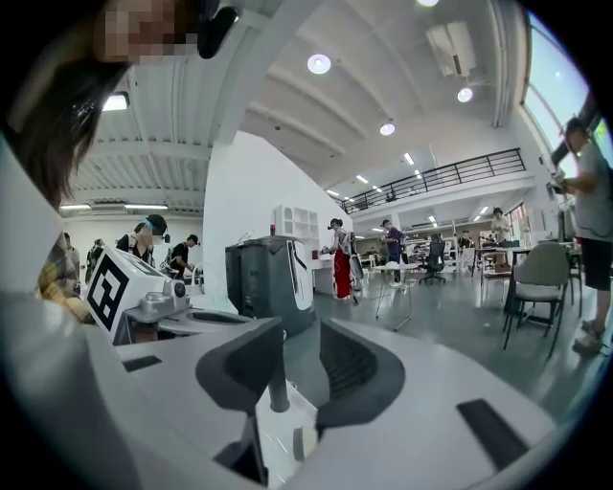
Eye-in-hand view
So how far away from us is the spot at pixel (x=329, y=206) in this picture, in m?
3.749 m.
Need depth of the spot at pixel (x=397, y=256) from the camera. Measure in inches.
I'd say 114.0 in.
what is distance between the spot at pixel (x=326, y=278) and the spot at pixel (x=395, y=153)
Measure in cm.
Just about 560.4 cm.
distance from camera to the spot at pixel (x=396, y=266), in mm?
It's 1286 mm away.
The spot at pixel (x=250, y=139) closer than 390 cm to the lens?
Yep.
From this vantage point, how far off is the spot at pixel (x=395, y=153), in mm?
It's about 4542 mm away.
